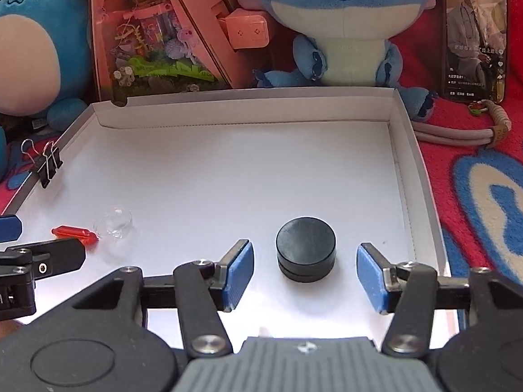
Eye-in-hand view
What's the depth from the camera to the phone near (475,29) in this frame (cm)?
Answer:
29.7 cm.
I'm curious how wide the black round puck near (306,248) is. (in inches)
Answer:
1.3 in.
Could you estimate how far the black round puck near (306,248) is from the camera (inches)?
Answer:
7.0 in.
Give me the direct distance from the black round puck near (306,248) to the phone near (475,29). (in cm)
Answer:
28.1 cm.
